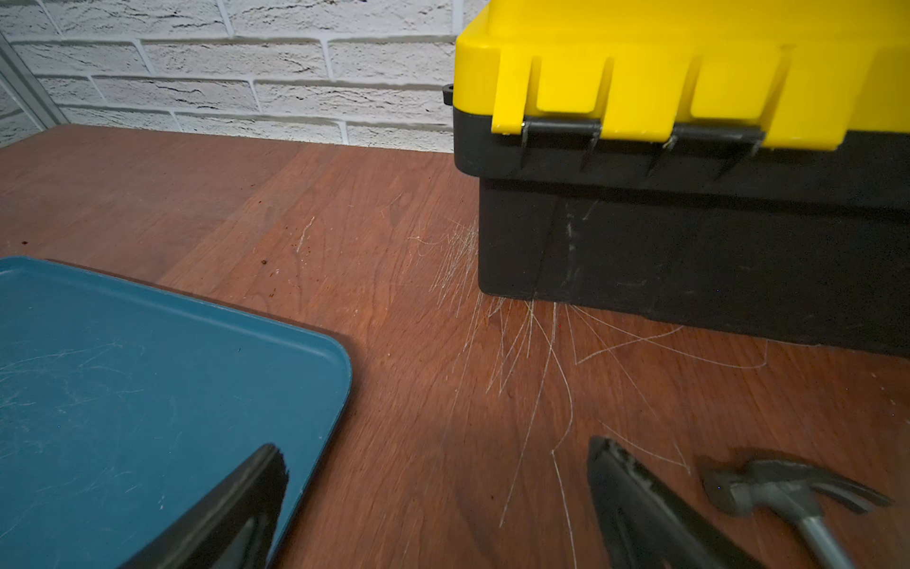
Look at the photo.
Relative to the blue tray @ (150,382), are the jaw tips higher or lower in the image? lower
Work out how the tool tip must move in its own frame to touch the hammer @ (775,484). right: 14.4 cm, down: 4.7 cm, forward: 2.5 cm
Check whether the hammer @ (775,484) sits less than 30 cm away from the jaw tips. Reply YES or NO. YES
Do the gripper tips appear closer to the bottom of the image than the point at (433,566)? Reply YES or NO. NO
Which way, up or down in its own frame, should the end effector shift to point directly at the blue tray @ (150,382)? down
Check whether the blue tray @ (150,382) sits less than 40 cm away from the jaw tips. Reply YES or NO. YES
